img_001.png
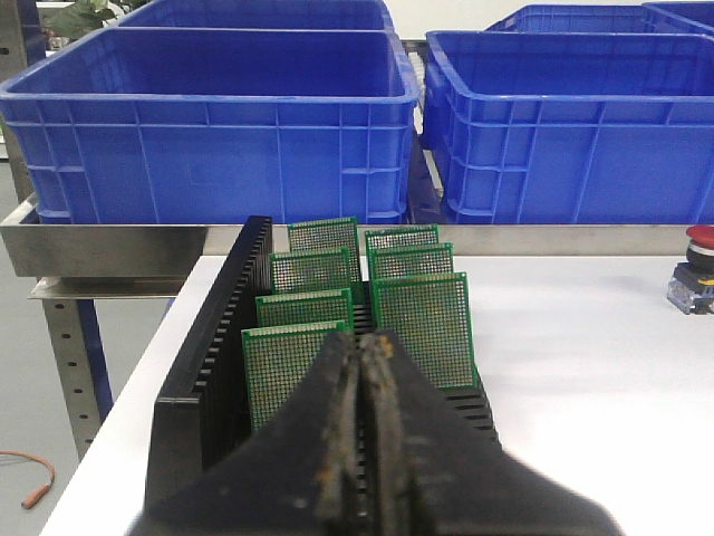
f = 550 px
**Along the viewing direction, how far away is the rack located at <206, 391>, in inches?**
10.6 inches

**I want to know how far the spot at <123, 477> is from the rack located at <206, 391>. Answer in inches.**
4.7 inches

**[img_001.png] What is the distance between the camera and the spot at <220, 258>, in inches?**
23.5 inches

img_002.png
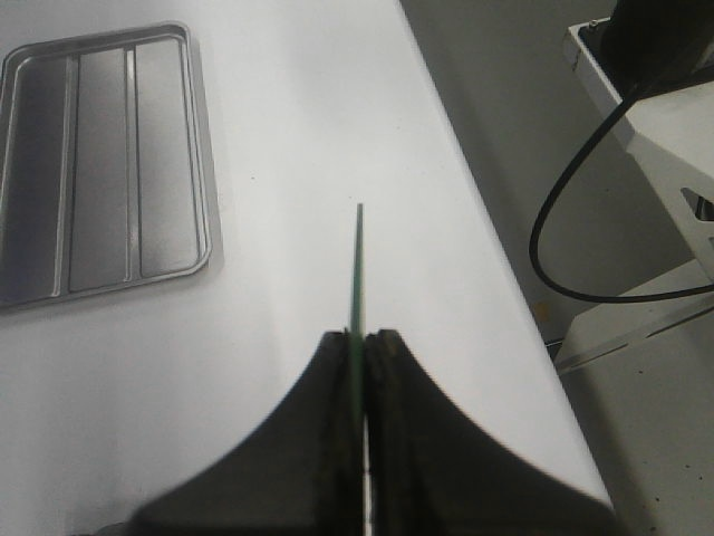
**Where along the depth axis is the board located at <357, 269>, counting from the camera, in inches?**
13.3 inches

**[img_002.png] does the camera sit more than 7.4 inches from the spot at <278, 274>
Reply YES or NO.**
YES

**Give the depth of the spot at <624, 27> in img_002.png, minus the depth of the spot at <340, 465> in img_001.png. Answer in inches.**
12.8 inches

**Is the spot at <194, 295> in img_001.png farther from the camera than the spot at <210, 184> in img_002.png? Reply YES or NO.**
YES

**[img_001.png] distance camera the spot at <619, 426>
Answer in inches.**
14.9 inches

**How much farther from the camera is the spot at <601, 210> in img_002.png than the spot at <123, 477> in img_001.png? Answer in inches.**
32.8 inches

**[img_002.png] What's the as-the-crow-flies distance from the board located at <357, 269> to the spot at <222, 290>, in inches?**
3.3 inches

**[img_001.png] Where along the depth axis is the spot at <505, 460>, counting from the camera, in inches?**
2.6 inches

